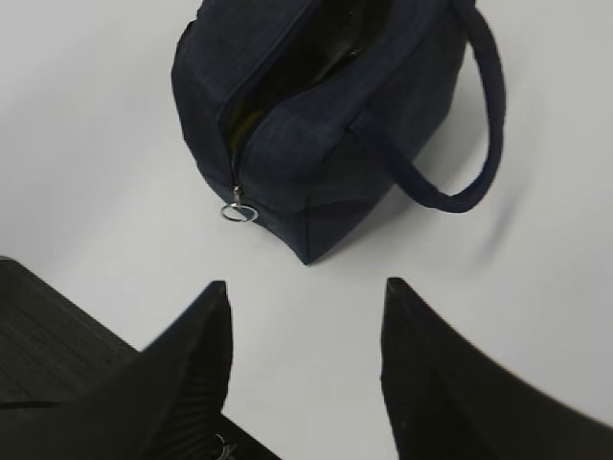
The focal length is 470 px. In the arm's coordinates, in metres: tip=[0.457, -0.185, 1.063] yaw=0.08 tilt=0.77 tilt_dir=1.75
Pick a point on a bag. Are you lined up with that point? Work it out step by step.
Bag: pixel (316, 124)
Going straight down, the gripper lands at: (330, 356)
Error right in the image ≈ -0.001 m
Error up in the image ≈ 0.121 m
Image right, in the arm's axes = (cos(yaw), sin(yaw)) = (cos(0.08), sin(0.08)) = (0.997, 0.080)
Image up, in the arm's axes = (-sin(yaw), cos(yaw)) = (-0.080, 0.997)
Move = error right × image right + error up × image up = -0.001 × (0.997, 0.080) + 0.121 × (-0.080, 0.997) = (-0.011, 0.121) m
Goal = tip + move = (0.457, -0.185) + (-0.011, 0.121) = (0.446, -0.064) m
Distance to move = √((-0.011)² + 0.121²) = 0.121 m
Lined up (within 0.02 m)? 0.121 ≥ 0.02, so no
